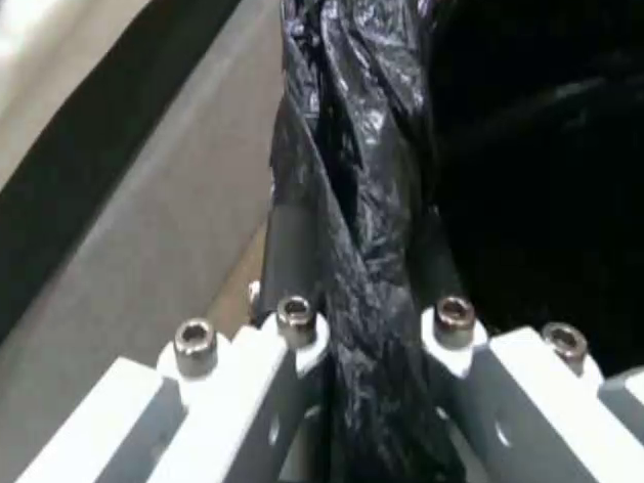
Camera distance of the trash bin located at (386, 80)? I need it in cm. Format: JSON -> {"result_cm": 10.8}
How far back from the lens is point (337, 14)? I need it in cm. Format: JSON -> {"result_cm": 11.2}
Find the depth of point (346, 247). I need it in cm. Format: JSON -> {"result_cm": 10.2}
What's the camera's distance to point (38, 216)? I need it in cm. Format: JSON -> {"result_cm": 30.5}
